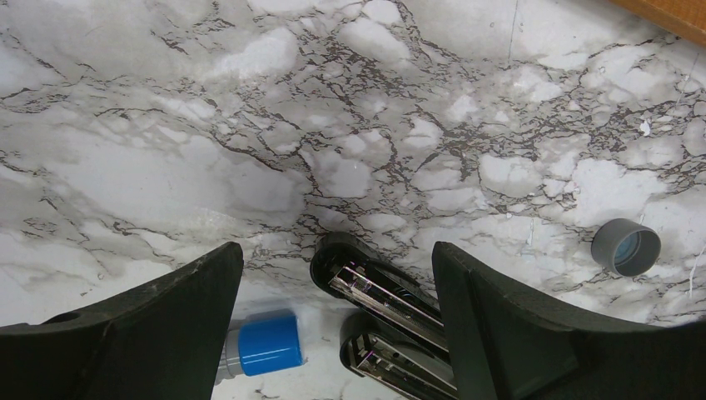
Question: I need to line up with the grey bottle cap at pixel (626, 246). How far sideways? [centimetres] Reply in plain English.
Answer: For the fingers to line up with the grey bottle cap at pixel (626, 246), the hand should shift 17.7 cm to the right.

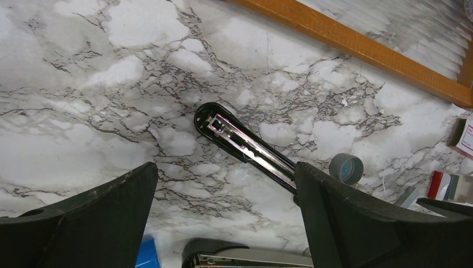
Question: I need to line up with the grey bottle cap at pixel (345, 168). How far sideways? [centimetres] Reply in plain English.
Answer: For the fingers to line up with the grey bottle cap at pixel (345, 168), the hand should shift 12.0 cm to the right.

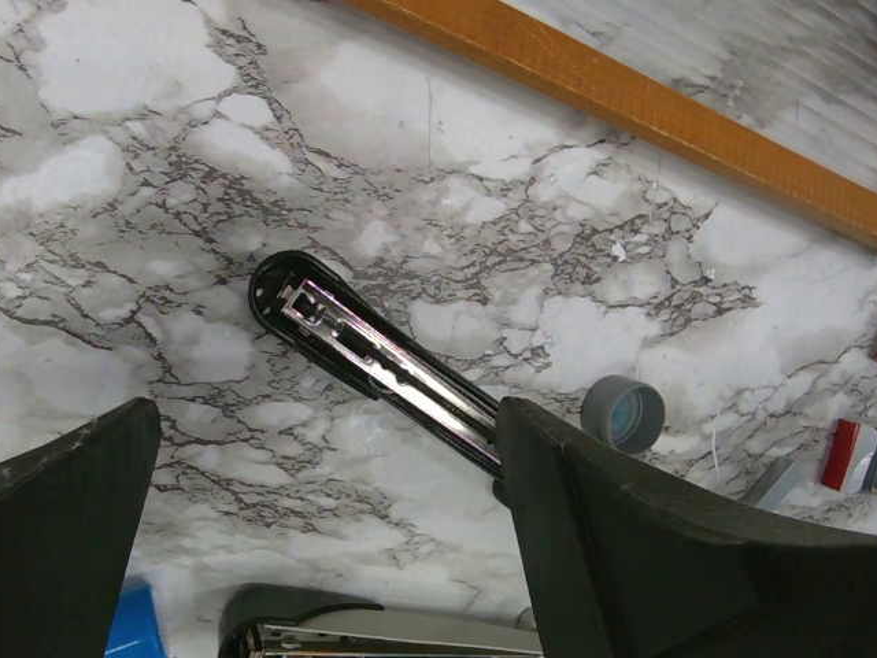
Question: I need to line up with the grey bottle cap at pixel (621, 414). How far sideways? [centimetres] Reply in plain English.
Answer: For the fingers to line up with the grey bottle cap at pixel (621, 414), the hand should shift 12.0 cm to the right.

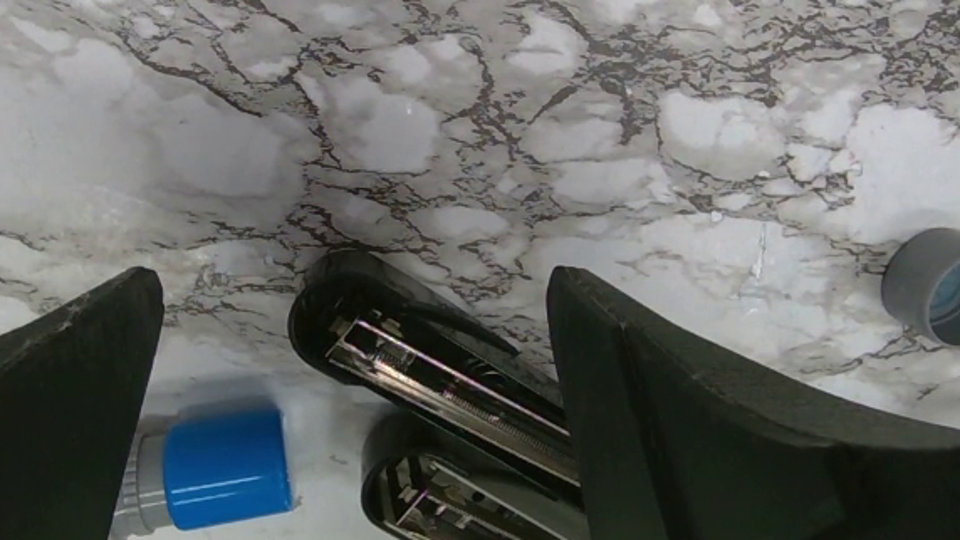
Question: I need to line up with the small blue cap at pixel (225, 451). How far sideways? [centimetres] Reply in plain English.
Answer: For the fingers to line up with the small blue cap at pixel (225, 451), the hand should shift 3.6 cm to the left.

